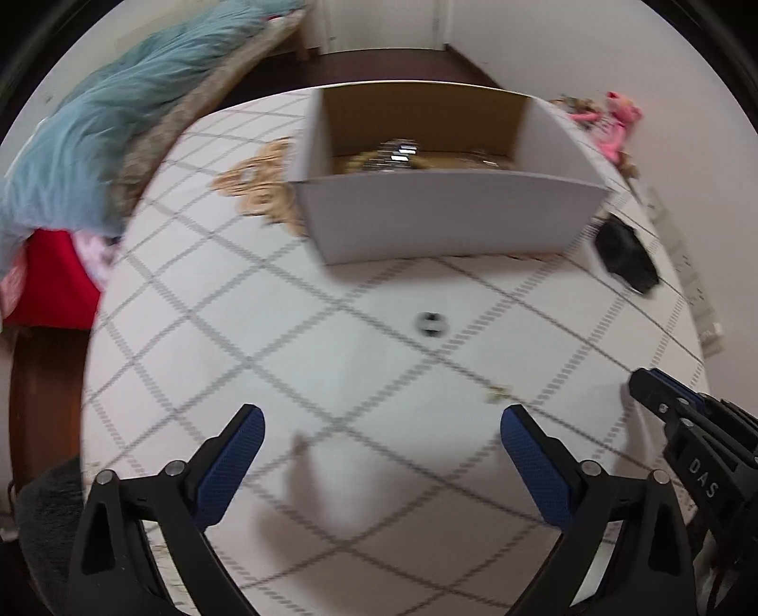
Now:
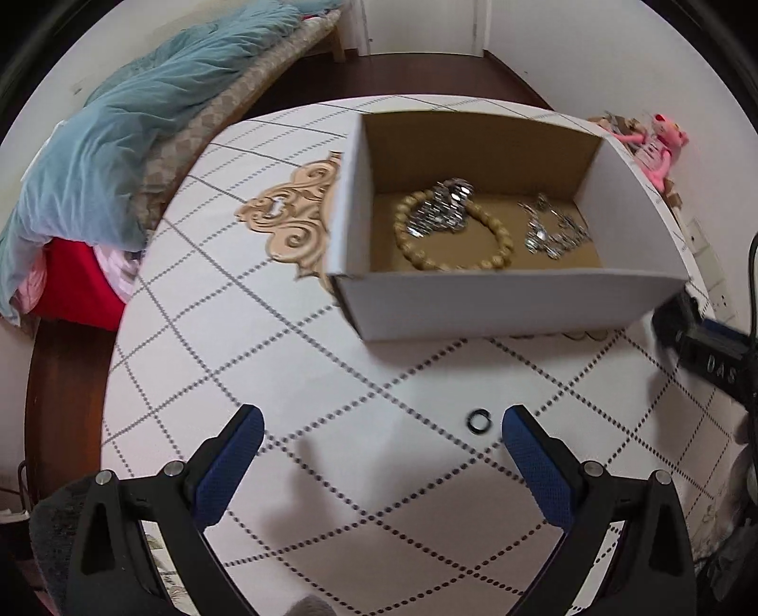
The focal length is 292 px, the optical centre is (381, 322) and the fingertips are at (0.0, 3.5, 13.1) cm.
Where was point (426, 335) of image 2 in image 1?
[379, 253]
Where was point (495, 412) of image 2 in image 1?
[446, 316]
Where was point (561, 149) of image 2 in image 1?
[492, 108]
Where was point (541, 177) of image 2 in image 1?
[479, 136]
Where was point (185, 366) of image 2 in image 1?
[164, 313]
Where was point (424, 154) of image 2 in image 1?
[374, 118]
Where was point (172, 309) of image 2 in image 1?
[153, 267]
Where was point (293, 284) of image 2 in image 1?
[263, 231]
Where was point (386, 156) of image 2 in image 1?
[342, 122]
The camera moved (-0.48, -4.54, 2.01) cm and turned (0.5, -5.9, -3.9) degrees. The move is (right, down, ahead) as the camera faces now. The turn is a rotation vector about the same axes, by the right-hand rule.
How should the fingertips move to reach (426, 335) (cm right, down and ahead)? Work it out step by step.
Match in image 1: (379, 253)
Lens distortion: small
Without the rotation = (379, 253) rotated by (-0.5, 5.9, 3.9) degrees = (414, 256)
Parallax in y = 256 - 335 = -79 px
Pixels from centre = 256 - 322 = -66 px
Depth = (focal length × move down - pixels from centre × move ahead) / parallax = (292 × (-4.54) - (-66) × 2.01) / (-79) = (-1325.68 - (-132.66)) / (-79) = -1193.02 / (-79) = 15.1 cm
Right of the camera = (x - centre x) × depth / focal length = (426 - 381) × 15.1 / 292 = 2.3 cm
Down from the camera = (y - centre y) × depth / focal length = (335 - 322) × 15.1 / 292 = 0.7 cm
Offset = (right, down, depth) - fingertips = (2.3, 0.7, 15.1) - (0.0, 3.5, 13.1) = (2.3, -2.8, 2.0) cm
Between the fingers? no
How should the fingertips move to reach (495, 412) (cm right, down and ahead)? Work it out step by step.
Match in image 1: (446, 316)
Lens distortion: too large to triangulate
Depth ≈ 14.1 cm
Right of the camera ≈ 6.0 cm
Down from the camera ≈ 4.8 cm
Offset = (right, down, depth) - fingertips = (6.0, 4.8, 14.1) - (0.0, 3.5, 13.1) = (6.0, 1.3, 1.0) cm
Between the fingers? no
